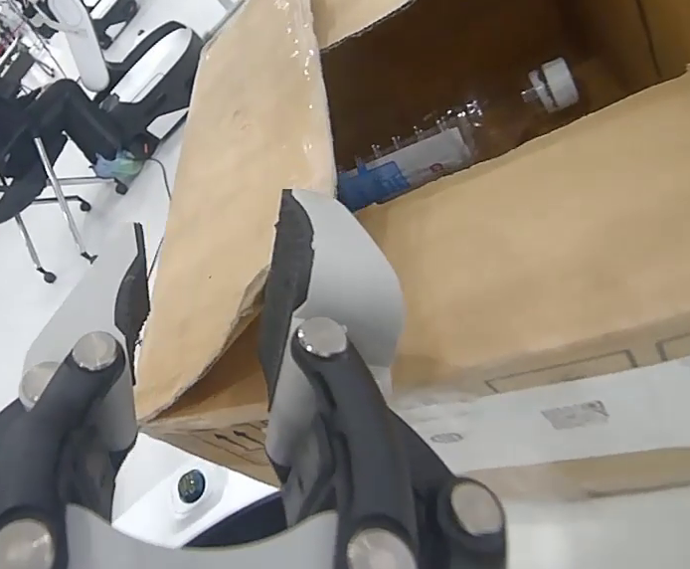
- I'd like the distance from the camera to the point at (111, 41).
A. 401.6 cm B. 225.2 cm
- A
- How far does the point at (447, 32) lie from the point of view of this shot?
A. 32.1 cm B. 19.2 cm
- A
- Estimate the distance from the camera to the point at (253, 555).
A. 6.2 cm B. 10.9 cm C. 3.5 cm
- A
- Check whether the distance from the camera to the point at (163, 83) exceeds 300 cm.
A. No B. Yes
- A
